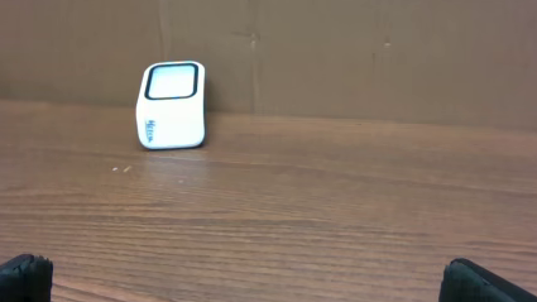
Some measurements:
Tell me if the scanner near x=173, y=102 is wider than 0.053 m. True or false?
True.
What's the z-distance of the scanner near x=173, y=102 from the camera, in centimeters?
Approximately 54.4 cm.
